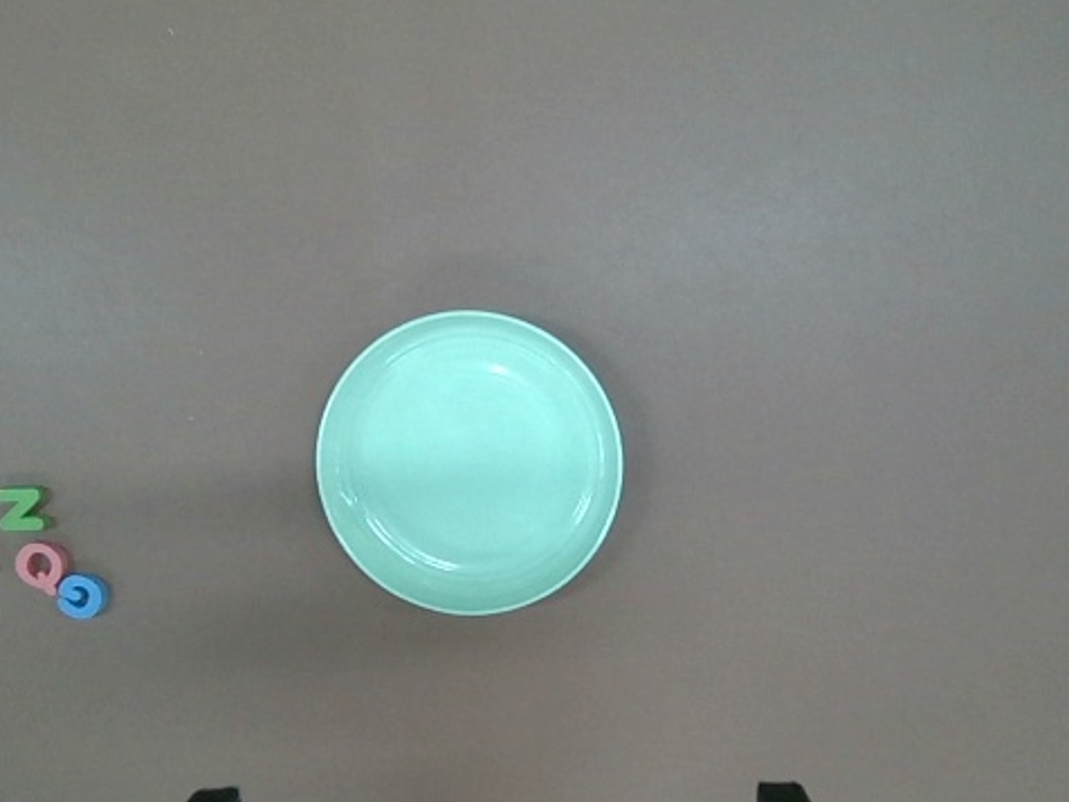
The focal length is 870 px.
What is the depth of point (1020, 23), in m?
0.53
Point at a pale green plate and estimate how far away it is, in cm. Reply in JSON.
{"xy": [472, 461], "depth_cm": 58.2}
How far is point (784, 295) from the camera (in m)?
0.56
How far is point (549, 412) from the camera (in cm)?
57.4
